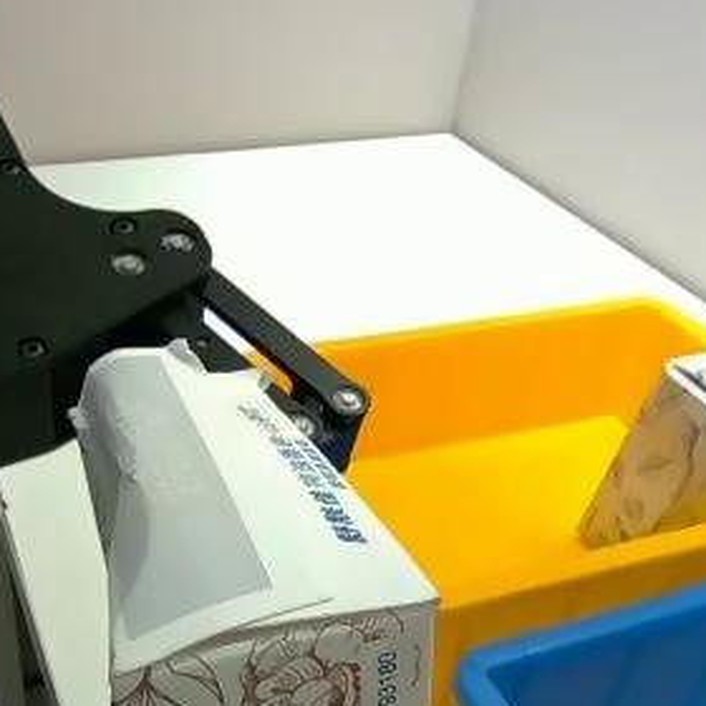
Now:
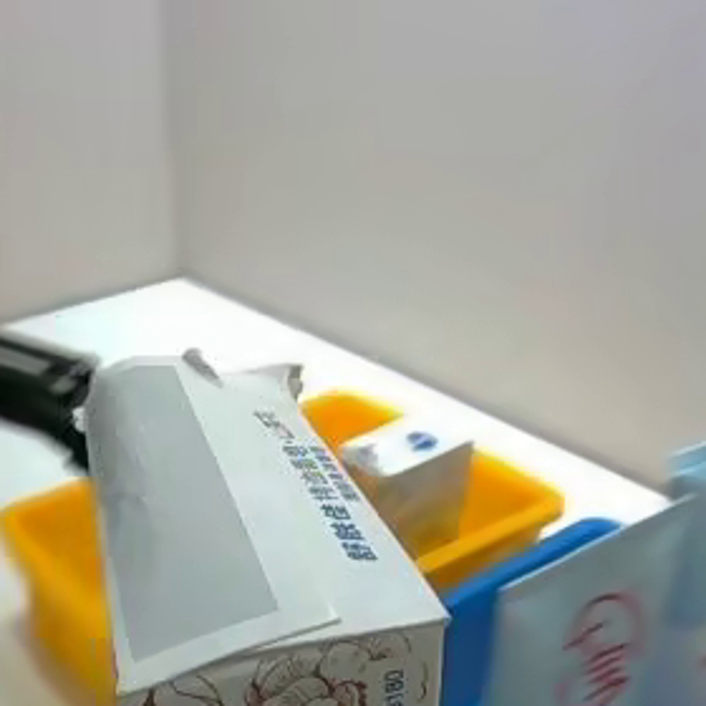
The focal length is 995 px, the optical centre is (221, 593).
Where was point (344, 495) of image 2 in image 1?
moved
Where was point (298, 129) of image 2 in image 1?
out of view
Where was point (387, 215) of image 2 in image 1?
out of view
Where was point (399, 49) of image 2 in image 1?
out of view
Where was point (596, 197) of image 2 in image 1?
out of view
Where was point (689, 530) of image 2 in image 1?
out of view
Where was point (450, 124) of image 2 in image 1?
out of view
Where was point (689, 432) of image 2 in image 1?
out of view
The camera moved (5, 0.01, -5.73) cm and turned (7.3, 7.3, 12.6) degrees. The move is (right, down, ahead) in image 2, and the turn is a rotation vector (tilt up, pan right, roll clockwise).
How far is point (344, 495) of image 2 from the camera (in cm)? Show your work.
Same point in image 1: it moved, so can't triangulate
Depth ≈ 14.0 cm
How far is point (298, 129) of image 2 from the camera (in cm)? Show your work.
Same point in image 1: out of view, so can't triangulate
Depth ≈ 79.6 cm
